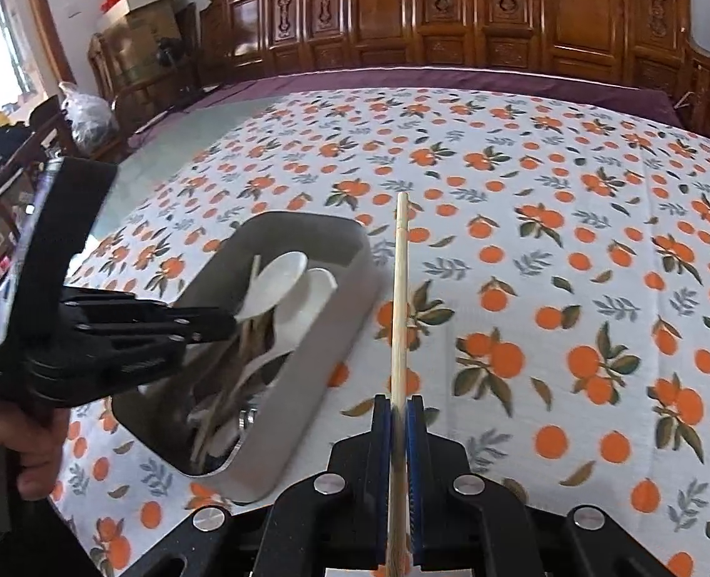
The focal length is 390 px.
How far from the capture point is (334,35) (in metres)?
1.297

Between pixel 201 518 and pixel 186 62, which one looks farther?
pixel 186 62

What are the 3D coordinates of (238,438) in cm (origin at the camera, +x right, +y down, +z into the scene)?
(-8.1, 9.9, 23.8)

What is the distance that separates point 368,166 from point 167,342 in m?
0.352

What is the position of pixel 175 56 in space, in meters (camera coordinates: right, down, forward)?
(-0.921, -1.156, 1.512)

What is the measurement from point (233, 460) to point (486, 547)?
0.153m

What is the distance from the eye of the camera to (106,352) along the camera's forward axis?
0.141 meters

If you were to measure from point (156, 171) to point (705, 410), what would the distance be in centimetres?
86.4

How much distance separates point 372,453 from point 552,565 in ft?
0.169

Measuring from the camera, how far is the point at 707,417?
0.534 ft

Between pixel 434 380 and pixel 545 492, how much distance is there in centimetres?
10.1

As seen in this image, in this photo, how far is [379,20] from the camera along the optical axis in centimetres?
117.8

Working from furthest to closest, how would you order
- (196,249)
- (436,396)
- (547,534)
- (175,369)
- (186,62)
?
(186,62) > (196,249) > (436,396) > (175,369) > (547,534)

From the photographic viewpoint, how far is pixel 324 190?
439 mm

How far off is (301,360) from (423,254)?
156mm

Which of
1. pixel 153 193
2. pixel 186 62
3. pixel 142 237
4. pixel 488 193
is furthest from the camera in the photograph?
pixel 186 62

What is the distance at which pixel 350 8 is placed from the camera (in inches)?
47.32

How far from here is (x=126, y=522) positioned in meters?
0.207

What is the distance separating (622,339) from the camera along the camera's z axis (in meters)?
0.223

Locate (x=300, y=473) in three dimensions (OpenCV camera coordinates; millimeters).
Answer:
(-36, 112, 216)

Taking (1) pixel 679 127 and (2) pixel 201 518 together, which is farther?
(1) pixel 679 127

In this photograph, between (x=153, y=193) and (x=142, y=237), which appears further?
(x=153, y=193)

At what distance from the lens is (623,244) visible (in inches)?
11.18
